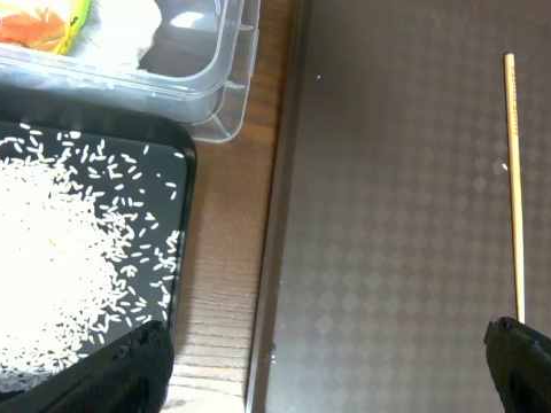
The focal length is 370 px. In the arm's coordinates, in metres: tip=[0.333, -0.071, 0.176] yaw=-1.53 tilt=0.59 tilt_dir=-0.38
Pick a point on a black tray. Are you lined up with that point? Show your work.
Black tray: pixel (10, 107)
Spot straight below the gripper: (257, 272)
Offset right in the image ≈ -0.155 m
Offset up in the image ≈ 0.103 m
Image right, in the arm's axes = (cos(yaw), sin(yaw)) = (cos(-1.53), sin(-1.53)) = (0.041, -0.999)
Image up, in the arm's axes = (-sin(yaw), cos(yaw)) = (0.999, 0.041)
Move = offset right × image right + offset up × image up = -0.155 × (0.041, -0.999) + 0.103 × (0.999, 0.041) = (0.097, 0.159) m
Goal = tip + move = (0.333, -0.071) + (0.097, 0.159) = (0.430, 0.088) m
Length of the move = √(0.097² + 0.159²) = 0.186 m
Lined up (within 0.02 m)? 0.186 ≥ 0.02, so no
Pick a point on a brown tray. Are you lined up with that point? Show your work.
Brown tray: pixel (386, 286)
Spot straight below the gripper: (257, 272)
Offset right in the image ≈ 0.101 m
Offset up in the image ≈ -0.013 m
Image right, in the arm's axes = (cos(yaw), sin(yaw)) = (cos(-1.53), sin(-1.53)) = (0.041, -0.999)
Image up, in the arm's axes = (-sin(yaw), cos(yaw)) = (0.999, 0.041)
Move = offset right × image right + offset up × image up = 0.101 × (0.041, -0.999) + (-0.013) × (0.999, 0.041) = (-0.009, -0.101) m
Goal = tip + move = (0.333, -0.071) + (-0.009, -0.101) = (0.324, -0.172) m
Length of the move = √((-0.009)² + (-0.101)²) = 0.101 m
Lined up (within 0.02 m)? 0.101 ≥ 0.02, so no
